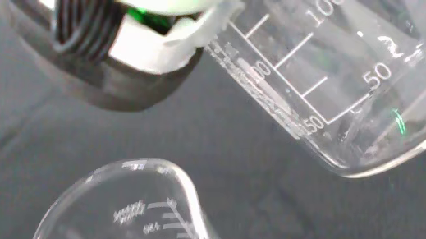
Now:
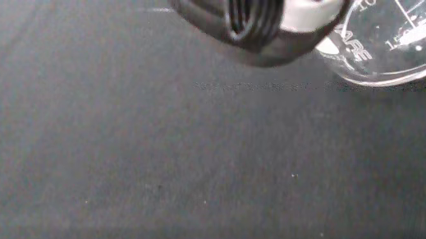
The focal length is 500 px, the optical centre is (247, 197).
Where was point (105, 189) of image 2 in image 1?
[233, 117]
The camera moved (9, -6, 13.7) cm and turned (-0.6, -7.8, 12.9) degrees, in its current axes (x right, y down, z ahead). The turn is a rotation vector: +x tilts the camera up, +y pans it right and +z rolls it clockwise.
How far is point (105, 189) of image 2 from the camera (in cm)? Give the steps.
In image 1: (233, 117)
Lens distortion: small
Without the rotation = (233, 117) rotated by (0.6, 7.8, -12.9) degrees = (282, 109)
Shift in x = 282 - 105 = 177 px
Pixels from centre = 282 - 247 = 35 px
Depth = (focal length · move right - pixels from centre · move ahead) / shift = (500 · 9 - 35 · 13.7) / 177 = (4500 - 479.5) / 177 = 4020.5 / 177 = 22.7 cm
